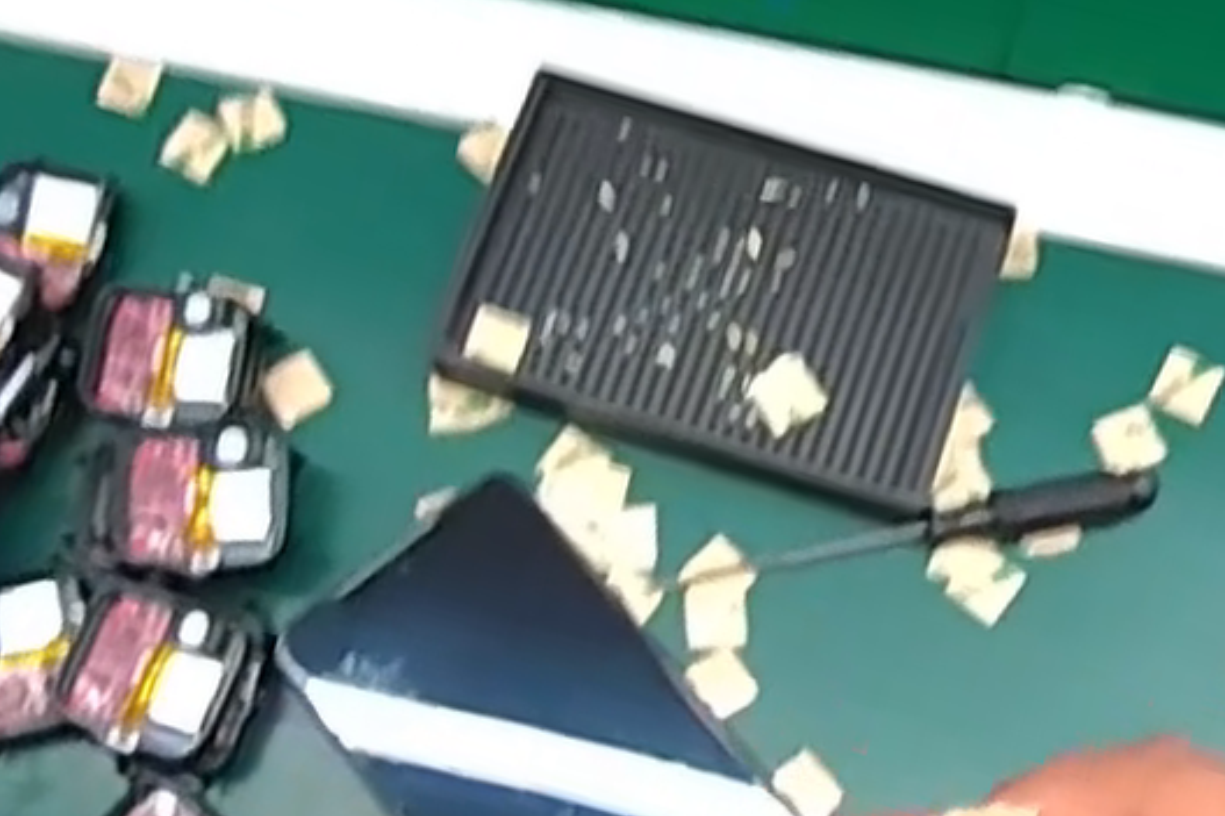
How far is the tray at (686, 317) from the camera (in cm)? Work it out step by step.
Edges: (478, 226), (967, 368)
Real size across the view ≈ 13.8 cm
Size in the image = √((967 - 478)² + (368 - 226)²) = 509 px
Focal length ≈ 1620 px
Distance = focal length · real size / size in the image = 1620 · 13.8 / 509 = 43.9 cm
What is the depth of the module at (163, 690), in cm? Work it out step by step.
Edges: (71, 647), (255, 711)
Real size across the view ≈ 4.9 cm
Size in the image = √((255 - 71)² + (711 - 647)²) = 195 px
Distance = focal length · real size / size in the image = 1620 · 4.9 / 195 = 40.7 cm
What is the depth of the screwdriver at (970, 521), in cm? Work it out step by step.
Edges: (679, 577), (1159, 487)
Real size across the view ≈ 12.8 cm
Size in the image = √((1159 - 679)² + (577 - 487)²) = 488 px
Distance = focal length · real size / size in the image = 1620 · 12.8 / 488 = 42.5 cm
